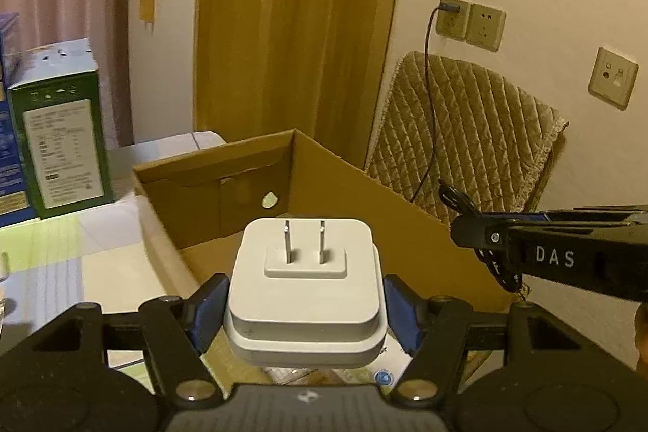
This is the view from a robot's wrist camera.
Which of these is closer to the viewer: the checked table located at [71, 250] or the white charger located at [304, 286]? the white charger
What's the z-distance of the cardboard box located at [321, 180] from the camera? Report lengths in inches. roughly 18.1 inches
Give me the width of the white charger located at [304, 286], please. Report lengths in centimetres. roughly 5.6 centimetres
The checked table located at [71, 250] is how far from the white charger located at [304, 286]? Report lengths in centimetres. roughly 42.0 centimetres
